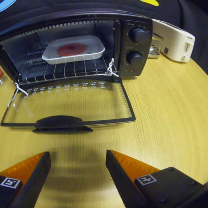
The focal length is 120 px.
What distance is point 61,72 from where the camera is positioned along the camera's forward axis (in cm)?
25.3

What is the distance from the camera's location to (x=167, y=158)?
0.20 meters

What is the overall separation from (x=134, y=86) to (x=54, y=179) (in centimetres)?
31.4

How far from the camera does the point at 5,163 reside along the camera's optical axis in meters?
0.16

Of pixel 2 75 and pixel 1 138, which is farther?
pixel 2 75

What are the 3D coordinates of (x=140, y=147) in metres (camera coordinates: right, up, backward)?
(0.078, -0.098, -0.211)

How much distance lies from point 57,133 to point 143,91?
0.24 metres

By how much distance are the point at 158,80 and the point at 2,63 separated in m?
0.42

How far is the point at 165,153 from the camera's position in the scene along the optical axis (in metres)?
0.20

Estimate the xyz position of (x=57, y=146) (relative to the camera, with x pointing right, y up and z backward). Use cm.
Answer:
(-8.8, -9.7, -20.3)

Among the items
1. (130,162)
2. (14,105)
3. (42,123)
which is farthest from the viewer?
(14,105)

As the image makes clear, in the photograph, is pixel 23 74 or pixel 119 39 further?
pixel 23 74

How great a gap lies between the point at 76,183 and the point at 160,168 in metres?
0.17

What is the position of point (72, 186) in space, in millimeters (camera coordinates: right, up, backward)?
(-44, -175, -156)

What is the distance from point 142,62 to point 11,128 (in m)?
0.35

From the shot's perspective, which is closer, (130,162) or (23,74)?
(130,162)

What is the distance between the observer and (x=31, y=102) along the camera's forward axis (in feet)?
0.83

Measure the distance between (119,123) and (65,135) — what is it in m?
0.11

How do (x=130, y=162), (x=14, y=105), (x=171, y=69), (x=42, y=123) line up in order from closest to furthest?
(x=130, y=162)
(x=42, y=123)
(x=14, y=105)
(x=171, y=69)

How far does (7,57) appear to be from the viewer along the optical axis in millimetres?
176

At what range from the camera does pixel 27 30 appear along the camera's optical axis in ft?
0.43

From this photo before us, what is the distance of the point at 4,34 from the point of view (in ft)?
0.39

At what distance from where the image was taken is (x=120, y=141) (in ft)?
0.72
